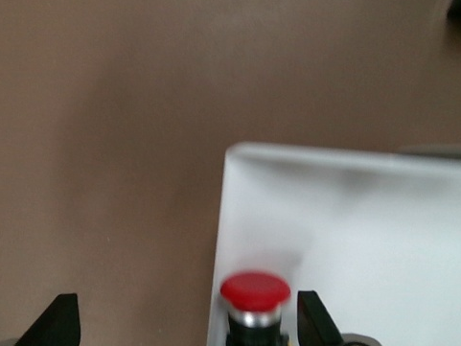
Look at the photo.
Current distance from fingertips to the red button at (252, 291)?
Estimated at 7 centimeters.

